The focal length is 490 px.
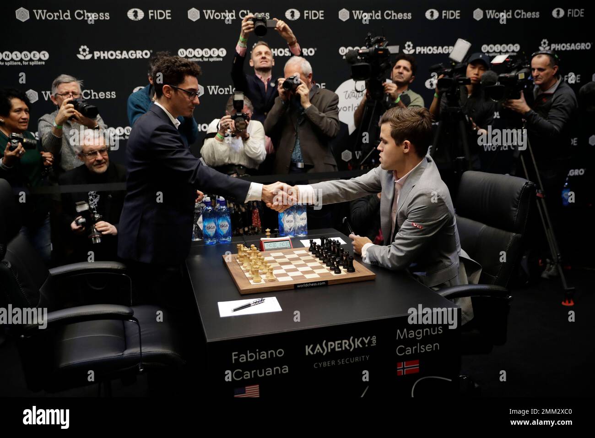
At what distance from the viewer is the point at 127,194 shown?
2.47 m

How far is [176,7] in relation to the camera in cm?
455

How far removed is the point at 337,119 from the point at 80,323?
2467 mm

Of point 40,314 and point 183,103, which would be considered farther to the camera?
point 183,103

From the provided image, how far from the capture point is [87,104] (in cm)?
321

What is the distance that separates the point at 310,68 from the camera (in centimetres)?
388

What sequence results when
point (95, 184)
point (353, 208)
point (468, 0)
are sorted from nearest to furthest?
point (95, 184) < point (353, 208) < point (468, 0)

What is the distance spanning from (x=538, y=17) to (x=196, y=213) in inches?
173

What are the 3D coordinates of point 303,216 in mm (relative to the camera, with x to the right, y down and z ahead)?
(35, -12, 2955)

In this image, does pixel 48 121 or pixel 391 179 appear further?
pixel 48 121

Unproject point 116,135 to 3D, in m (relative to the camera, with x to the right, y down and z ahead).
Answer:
(-1.71, -0.78, 4.62)

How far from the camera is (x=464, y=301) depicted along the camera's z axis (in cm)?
231

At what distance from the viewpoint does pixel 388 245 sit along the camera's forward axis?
234 centimetres

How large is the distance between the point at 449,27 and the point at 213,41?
8.09 feet

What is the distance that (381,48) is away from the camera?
362 centimetres

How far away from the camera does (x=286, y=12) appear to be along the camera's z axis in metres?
4.73

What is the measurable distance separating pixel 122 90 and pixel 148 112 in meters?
2.37

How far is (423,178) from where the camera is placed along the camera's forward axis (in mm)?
2281

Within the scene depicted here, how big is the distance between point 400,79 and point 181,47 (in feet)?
6.77

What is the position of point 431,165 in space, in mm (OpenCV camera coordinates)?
(653, -262, 2383)

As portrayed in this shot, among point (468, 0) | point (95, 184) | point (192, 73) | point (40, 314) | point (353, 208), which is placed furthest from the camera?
point (468, 0)

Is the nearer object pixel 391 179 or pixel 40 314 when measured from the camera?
pixel 40 314

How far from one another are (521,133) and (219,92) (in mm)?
2738
